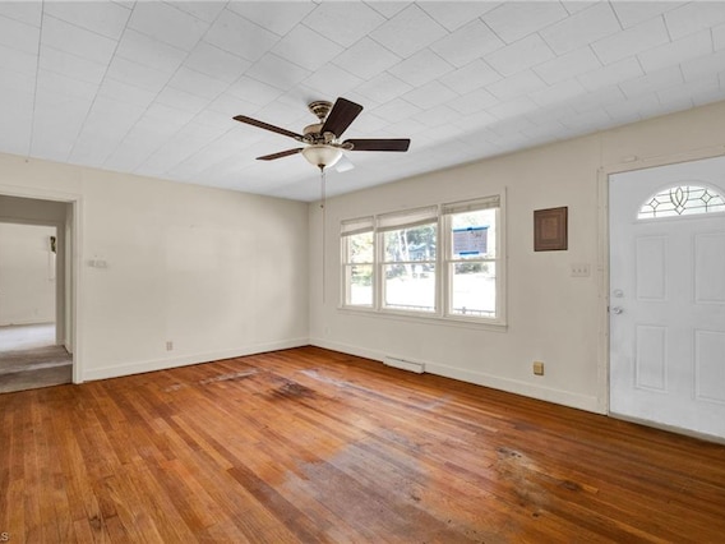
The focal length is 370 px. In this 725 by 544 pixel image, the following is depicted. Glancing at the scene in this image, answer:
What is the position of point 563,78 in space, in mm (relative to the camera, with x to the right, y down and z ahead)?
(1373, -1322, 2508)

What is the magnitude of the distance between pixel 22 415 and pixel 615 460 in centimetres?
499

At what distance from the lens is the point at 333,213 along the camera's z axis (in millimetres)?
6332

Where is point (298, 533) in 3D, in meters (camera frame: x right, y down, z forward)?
(-0.33, 1.32, 1.86)

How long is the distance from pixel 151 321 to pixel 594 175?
5.52 m

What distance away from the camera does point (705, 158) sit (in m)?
2.93

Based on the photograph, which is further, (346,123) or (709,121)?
(709,121)

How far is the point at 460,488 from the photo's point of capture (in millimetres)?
2243

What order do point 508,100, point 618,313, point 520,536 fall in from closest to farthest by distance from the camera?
point 520,536 → point 508,100 → point 618,313

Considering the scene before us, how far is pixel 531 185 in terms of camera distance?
3918 mm

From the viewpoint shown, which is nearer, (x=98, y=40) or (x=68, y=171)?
(x=98, y=40)

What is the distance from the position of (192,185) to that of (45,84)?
2.84m

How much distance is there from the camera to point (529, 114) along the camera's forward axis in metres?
3.07

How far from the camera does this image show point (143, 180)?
495 cm

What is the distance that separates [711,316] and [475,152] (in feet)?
8.25

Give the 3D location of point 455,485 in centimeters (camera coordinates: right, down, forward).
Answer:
(57, 132, 227)

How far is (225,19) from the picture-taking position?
1.90m

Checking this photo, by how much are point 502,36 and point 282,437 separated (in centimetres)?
315

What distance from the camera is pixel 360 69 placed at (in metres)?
2.37

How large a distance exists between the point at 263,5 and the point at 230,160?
2.64 metres

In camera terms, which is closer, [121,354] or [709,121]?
[709,121]

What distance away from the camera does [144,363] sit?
492cm

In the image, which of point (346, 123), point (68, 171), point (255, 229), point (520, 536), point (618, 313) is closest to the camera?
point (520, 536)
